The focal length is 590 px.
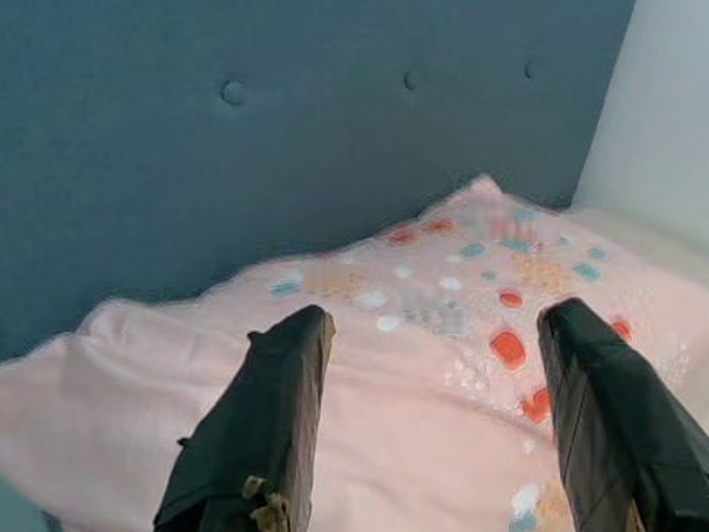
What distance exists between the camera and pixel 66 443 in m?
0.426

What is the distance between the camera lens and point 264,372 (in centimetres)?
8.2

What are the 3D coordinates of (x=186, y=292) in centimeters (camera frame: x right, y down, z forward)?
(-16.5, 2.6, 59.0)

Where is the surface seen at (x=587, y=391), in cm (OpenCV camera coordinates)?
(3.2, 1.7, 8.0)

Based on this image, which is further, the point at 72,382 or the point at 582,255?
the point at 582,255

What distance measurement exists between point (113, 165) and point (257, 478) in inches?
18.39

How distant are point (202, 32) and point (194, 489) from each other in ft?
1.537

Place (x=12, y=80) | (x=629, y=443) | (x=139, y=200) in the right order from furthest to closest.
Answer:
(x=139, y=200), (x=12, y=80), (x=629, y=443)

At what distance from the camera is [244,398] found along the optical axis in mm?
77

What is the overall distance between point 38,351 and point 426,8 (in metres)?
0.480

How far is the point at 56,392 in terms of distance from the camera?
450 mm

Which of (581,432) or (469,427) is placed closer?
(581,432)

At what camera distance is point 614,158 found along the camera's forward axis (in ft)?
3.056

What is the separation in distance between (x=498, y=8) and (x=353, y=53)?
212 millimetres

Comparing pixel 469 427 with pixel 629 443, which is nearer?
pixel 629 443

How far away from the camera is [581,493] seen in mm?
81

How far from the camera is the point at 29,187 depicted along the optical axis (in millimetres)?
453

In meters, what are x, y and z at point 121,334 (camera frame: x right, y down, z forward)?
(-0.176, 0.052, 0.455)

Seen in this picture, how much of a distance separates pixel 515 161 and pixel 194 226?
496mm

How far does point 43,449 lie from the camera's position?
438 millimetres

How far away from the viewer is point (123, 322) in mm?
466

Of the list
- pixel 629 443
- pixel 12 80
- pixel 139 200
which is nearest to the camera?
pixel 629 443

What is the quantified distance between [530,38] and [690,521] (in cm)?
77.1
